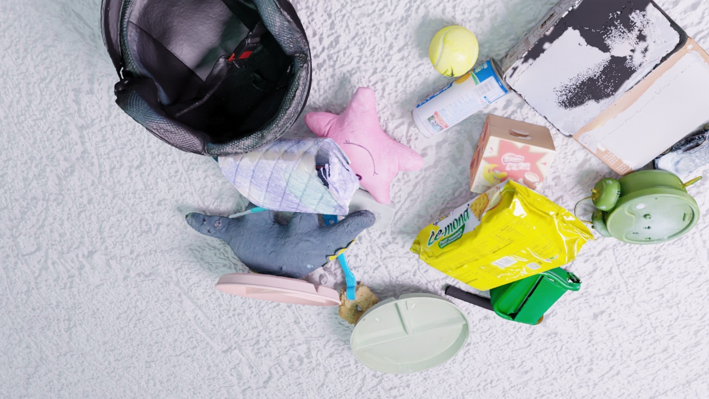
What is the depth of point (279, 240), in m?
0.848
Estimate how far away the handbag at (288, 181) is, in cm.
76.2
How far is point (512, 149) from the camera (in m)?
0.700
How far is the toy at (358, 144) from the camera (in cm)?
78.6
